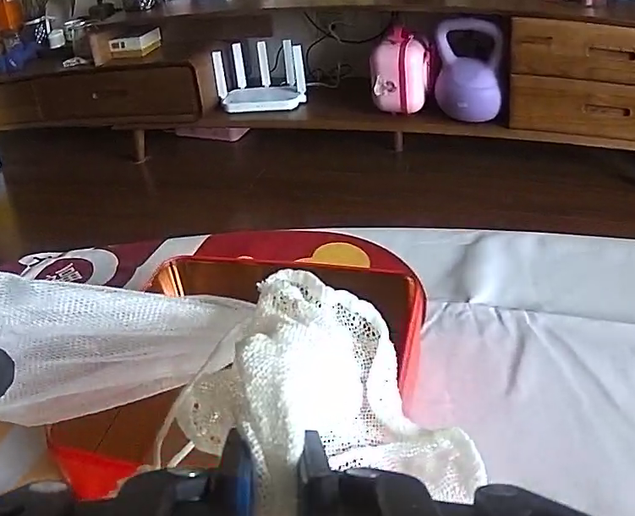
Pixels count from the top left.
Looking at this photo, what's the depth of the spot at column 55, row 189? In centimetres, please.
183.4cm.
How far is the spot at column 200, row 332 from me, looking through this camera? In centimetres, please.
21.7cm.
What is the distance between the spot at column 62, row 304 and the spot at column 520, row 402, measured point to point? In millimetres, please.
287mm.
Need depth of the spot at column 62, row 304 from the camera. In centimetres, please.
21.3cm.
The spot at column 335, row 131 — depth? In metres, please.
1.938m.
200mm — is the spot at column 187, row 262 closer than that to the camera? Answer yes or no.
No.
